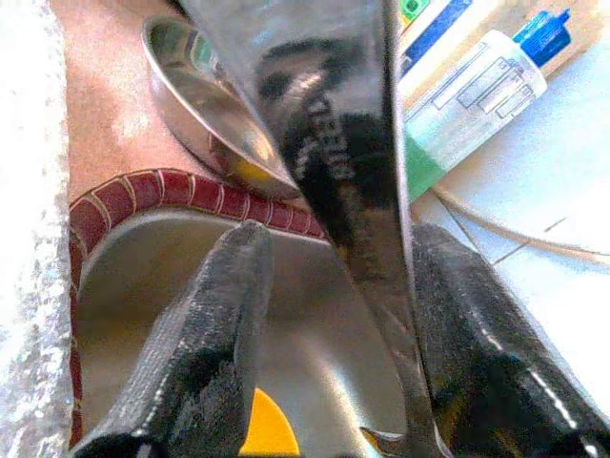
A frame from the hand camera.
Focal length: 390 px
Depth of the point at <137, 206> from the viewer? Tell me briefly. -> Looks like 17.8 centimeters.
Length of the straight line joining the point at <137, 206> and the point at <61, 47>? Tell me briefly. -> Best guess: 8.6 centimeters.
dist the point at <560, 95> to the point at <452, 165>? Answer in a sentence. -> I get 20.3 centimeters.
